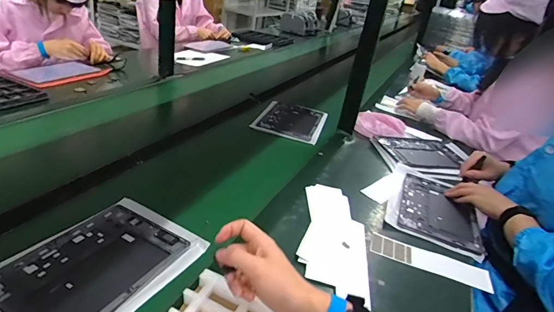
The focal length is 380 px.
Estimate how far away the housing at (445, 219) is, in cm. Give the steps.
Edge pixels: (407, 174), (483, 253)
True size ~ 24.9 cm
Apparent size = sqrt((483 - 407)**2 + (253 - 174)**2) = 110 px
Depth = focal length * true size / apparent size = 380 * 24.9 / 110 = 86.0 cm
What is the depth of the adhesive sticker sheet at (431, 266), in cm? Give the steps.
Edge pixels: (369, 241), (491, 282)
True size ~ 23.8 cm
Apparent size = sqrt((491 - 369)**2 + (282 - 241)**2) = 129 px
Depth = focal length * true size / apparent size = 380 * 23.8 / 129 = 70.1 cm
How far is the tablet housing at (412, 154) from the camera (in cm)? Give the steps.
Edge pixels: (378, 153), (463, 158)
True size ~ 25.5 cm
Apparent size = sqrt((463 - 378)**2 + (158 - 153)**2) = 85 px
Depth = focal length * true size / apparent size = 380 * 25.5 / 85 = 114.0 cm
